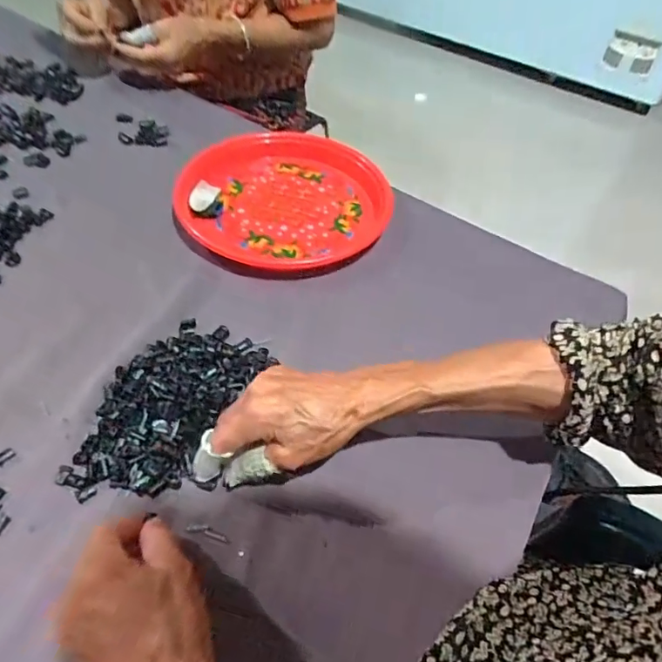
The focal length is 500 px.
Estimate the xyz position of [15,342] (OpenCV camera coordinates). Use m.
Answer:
(-0.275, 0.010, 0.438)

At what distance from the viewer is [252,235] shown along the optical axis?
552 millimetres

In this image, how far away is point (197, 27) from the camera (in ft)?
2.187

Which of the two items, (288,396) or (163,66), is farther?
(163,66)

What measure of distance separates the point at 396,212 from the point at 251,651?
44.0 centimetres

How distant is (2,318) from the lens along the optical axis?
0.461 metres

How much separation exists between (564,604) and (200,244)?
1.422ft

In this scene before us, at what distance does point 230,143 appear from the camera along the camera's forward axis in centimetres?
61.1

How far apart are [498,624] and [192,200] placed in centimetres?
48.7

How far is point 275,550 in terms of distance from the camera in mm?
357

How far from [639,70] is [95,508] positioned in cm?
205.8

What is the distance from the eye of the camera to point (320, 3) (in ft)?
2.448

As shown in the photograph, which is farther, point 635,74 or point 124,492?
point 635,74

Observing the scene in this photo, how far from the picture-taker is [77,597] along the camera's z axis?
25.5 cm

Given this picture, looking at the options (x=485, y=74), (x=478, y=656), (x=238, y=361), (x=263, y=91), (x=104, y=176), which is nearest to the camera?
(x=478, y=656)

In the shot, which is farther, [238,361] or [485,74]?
[485,74]

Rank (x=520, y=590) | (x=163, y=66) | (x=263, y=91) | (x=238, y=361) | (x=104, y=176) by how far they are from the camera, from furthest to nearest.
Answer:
(x=263, y=91) > (x=163, y=66) > (x=104, y=176) > (x=238, y=361) > (x=520, y=590)

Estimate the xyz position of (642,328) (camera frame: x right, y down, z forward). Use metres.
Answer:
(0.205, -0.001, 0.330)

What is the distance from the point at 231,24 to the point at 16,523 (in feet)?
2.201

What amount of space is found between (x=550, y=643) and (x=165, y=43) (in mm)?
777

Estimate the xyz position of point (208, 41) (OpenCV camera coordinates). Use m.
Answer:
(-0.166, -0.392, 0.681)

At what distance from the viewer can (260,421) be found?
1.104 ft

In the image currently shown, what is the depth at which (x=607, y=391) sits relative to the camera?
33.6 cm
